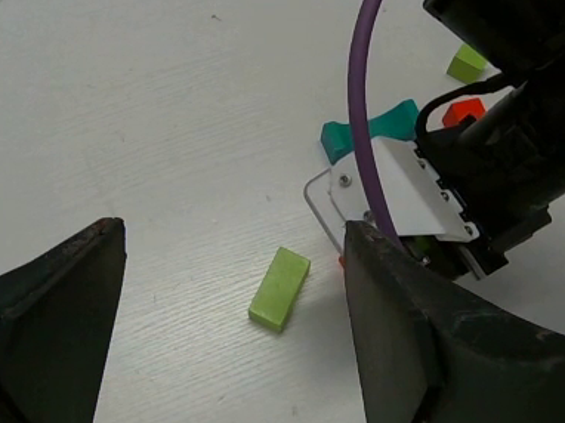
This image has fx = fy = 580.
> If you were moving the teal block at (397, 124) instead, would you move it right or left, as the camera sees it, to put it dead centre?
Left
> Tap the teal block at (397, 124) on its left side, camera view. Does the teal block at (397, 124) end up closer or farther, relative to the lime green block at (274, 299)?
Farther
